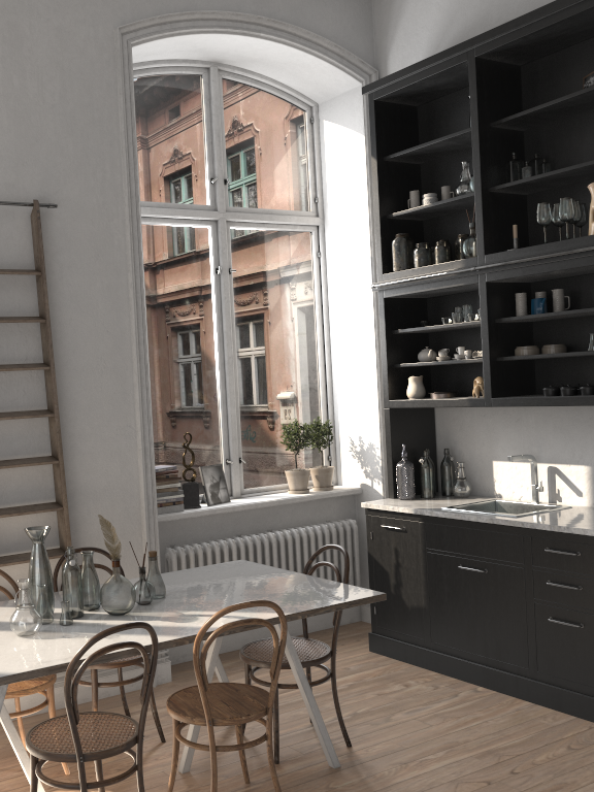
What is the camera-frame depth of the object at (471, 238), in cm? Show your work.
Edge pixels: (473, 210), (473, 257)
Real size parallel to the image plane ≈ 26.9 cm
Size in the image = 257 - 210 = 47 px
Focal length ≈ 910 px
Distance from the camera = focal length · real size / size in the image = 910 · 26.9 / 47 = 520.8 cm
